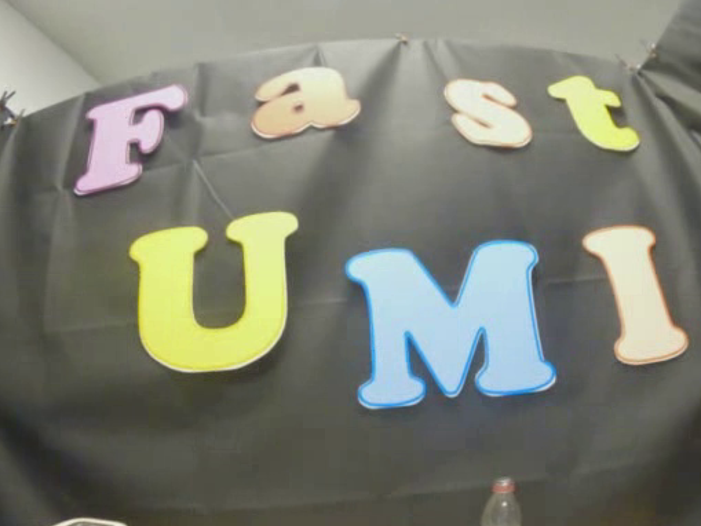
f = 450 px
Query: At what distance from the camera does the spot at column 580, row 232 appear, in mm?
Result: 817 mm
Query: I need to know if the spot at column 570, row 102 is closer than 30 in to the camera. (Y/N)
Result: N
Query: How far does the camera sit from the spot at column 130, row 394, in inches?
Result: 28.4 in
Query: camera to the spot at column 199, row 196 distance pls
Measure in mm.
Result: 884 mm
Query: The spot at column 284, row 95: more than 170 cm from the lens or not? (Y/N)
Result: N
